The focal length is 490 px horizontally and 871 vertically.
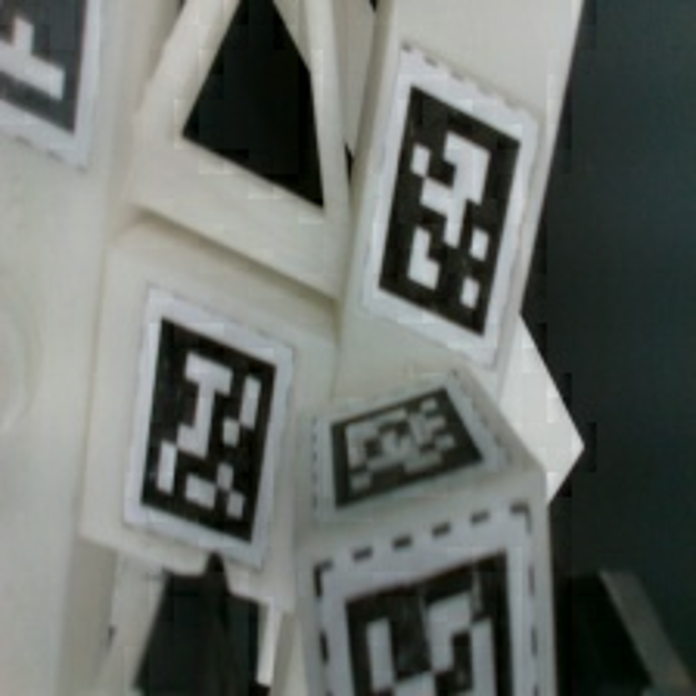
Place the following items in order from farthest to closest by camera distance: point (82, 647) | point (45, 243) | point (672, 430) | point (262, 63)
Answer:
1. point (672, 430)
2. point (262, 63)
3. point (82, 647)
4. point (45, 243)

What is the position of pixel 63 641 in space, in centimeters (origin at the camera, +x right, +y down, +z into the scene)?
(-5.8, 3.4, 9.9)

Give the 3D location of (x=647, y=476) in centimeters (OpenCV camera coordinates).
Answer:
(12.0, 3.1, 20.1)

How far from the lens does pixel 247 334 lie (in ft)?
0.303

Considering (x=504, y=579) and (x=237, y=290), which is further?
(x=237, y=290)

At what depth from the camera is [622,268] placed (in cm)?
19.1

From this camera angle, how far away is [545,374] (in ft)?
0.556

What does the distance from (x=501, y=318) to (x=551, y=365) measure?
0.105 metres

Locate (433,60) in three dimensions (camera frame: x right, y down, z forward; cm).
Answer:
(1.5, -2.9, 9.0)

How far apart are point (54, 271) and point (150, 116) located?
0.077 feet

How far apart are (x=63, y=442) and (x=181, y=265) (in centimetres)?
2.9

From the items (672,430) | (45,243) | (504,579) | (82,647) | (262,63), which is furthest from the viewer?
(672,430)

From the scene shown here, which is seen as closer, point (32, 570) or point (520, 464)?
point (520, 464)

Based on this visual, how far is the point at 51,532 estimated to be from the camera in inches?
3.72

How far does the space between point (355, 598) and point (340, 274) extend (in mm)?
44

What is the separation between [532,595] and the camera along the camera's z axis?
6.6cm

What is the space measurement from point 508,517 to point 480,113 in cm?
4.6

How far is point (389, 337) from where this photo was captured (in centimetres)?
9.5

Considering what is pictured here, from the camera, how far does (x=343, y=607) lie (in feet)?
0.211

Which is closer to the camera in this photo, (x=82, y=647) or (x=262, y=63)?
(x=82, y=647)

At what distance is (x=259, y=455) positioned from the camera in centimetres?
9.6

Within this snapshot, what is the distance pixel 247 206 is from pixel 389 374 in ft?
0.112

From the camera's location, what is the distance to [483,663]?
0.067m
